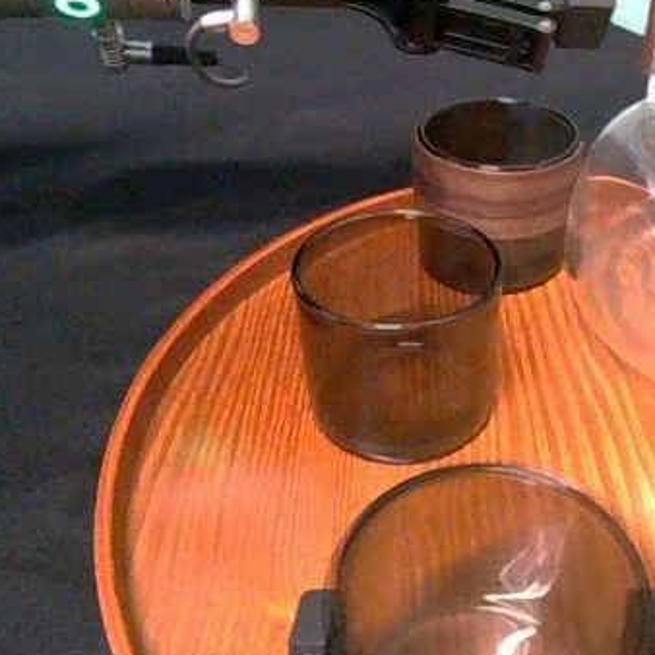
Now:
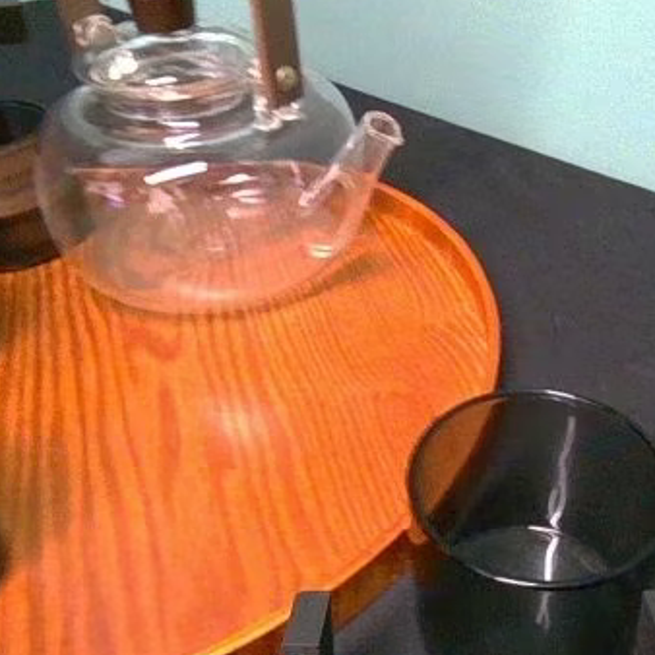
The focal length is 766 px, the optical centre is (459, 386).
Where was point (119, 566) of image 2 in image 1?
out of view
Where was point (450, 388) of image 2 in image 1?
out of view
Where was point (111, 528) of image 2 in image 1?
out of view
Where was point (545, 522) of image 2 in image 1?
out of view
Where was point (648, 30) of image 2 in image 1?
out of view
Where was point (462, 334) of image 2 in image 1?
out of view
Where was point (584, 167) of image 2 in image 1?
out of view
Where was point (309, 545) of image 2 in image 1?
out of view
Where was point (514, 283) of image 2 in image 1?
out of view
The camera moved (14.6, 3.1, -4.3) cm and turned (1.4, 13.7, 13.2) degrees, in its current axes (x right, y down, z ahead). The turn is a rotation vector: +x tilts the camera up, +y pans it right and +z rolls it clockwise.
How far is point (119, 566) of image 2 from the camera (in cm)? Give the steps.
Match in image 1: out of view, so can't triangulate
Depth by eye: about 23.7 cm
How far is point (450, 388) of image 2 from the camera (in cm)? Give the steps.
Match in image 1: out of view, so can't triangulate
Depth by eye: about 30.0 cm
